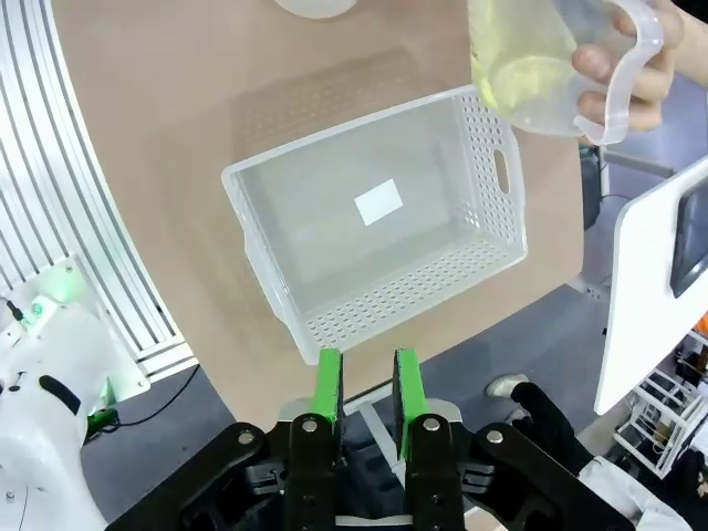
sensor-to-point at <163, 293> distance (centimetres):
39.3
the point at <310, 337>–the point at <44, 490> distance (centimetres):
32.4
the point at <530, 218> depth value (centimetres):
53.6
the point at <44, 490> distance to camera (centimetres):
24.8
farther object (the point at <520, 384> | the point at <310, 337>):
point at <520, 384>
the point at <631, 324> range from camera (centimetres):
78.4
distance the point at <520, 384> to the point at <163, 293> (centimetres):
198.5
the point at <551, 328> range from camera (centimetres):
206.7
